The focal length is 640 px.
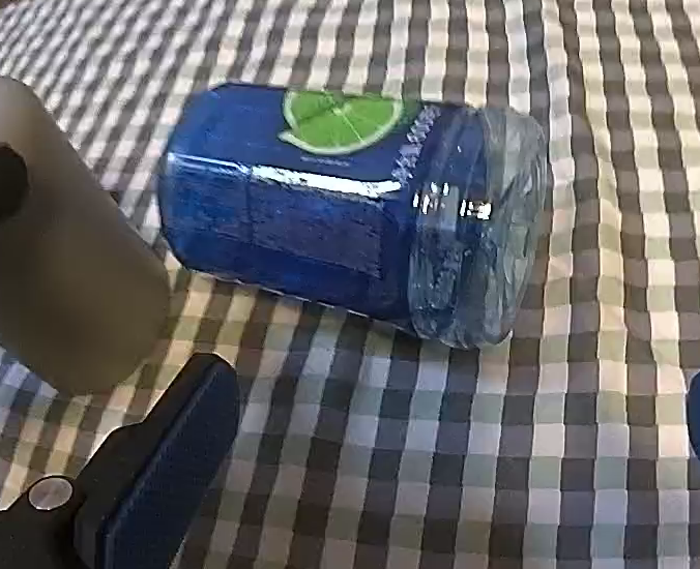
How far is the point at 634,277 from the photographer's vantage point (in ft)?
0.643

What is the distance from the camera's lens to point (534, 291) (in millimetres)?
205

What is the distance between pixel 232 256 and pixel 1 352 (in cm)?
13.5

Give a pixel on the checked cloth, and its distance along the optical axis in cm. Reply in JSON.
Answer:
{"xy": [674, 220], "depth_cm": 20.3}

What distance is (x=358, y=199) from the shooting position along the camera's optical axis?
6.31 inches

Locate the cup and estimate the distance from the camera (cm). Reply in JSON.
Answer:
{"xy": [42, 241], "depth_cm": 17.4}

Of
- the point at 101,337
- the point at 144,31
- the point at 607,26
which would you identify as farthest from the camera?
the point at 144,31

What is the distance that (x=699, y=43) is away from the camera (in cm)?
24.3

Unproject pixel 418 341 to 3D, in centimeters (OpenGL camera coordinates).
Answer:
(2.2, -1.9, -20.7)

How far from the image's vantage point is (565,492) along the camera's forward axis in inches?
6.62

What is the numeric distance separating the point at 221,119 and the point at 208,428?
0.365 ft

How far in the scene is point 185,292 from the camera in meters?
0.239

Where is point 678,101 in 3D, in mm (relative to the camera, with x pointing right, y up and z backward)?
(134, 73, -229)

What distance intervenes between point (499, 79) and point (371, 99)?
106 mm

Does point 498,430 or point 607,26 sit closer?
point 498,430

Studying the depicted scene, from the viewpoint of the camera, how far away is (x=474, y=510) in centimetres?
17.3

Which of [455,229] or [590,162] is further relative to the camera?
[590,162]

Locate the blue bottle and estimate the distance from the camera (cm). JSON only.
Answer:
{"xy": [353, 210], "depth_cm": 16.2}

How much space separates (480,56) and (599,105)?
0.196 ft

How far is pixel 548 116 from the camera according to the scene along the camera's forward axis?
0.236m
